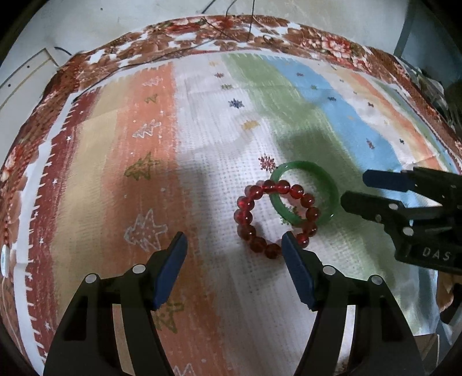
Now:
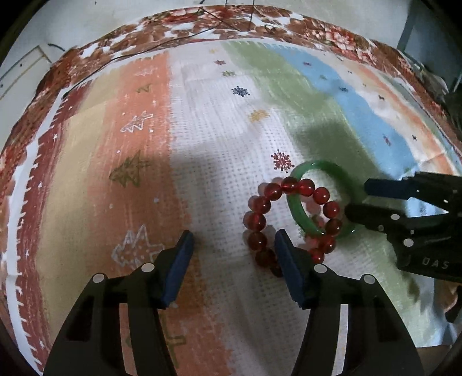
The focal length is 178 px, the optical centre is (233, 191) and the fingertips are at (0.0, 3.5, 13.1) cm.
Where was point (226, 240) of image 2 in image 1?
[220, 223]
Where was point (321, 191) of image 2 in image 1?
[296, 188]
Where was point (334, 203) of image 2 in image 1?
[310, 196]
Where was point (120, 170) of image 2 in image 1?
[134, 168]
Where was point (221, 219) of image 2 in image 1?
[216, 206]
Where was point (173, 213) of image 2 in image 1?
[176, 199]
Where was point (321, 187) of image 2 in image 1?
[296, 185]
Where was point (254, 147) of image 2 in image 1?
[245, 151]
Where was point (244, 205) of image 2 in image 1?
[235, 196]
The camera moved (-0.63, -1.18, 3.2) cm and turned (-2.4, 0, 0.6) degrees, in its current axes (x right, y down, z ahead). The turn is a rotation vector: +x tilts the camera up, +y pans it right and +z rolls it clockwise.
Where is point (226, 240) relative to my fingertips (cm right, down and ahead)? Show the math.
Match in image 1: (220, 223)
Lens distortion: small
Without the rotation = (220, 223) rotated by (2.4, 0, -0.6) degrees = (220, 215)
Parallax in y = 215 - 240 = -25 px
Pixels from centre = 215 - 191 = 24 px
Depth = (focal length * move down - pixels from centre * move ahead) / parallax = (178 * (-1.18) - 24 * 3.2) / (-25) = (-210.04 - 76.8) / (-25) = -286.84 / (-25) = 11.5 cm
Right of the camera = (x - centre x) * depth / focal length = (226 - 233) * 11.5 / 178 = -0.5 cm
Down from the camera = (y - centre y) * depth / focal length = (240 - 191) * 11.5 / 178 = 3.2 cm
Offset = (right, down, depth) - fingertips = (-0.5, 3.2, 11.5) - (0.0, 3.5, 13.1) = (-0.5, -0.3, -1.6) cm
Would the fingertips close on that exact spot? yes
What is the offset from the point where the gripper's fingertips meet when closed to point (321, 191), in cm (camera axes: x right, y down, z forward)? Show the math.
Match in image 1: (296, 188)
Lens distortion: too large to triangulate
Depth ~ 12.4 cm
Right of the camera ~ 6.7 cm
Down from the camera ~ 0.0 cm
Offset = (right, down, depth) - fingertips = (6.7, 0.0, 12.4) - (0.0, 3.5, 13.1) = (6.7, -3.5, -0.7) cm
Would the fingertips close on that exact spot? no
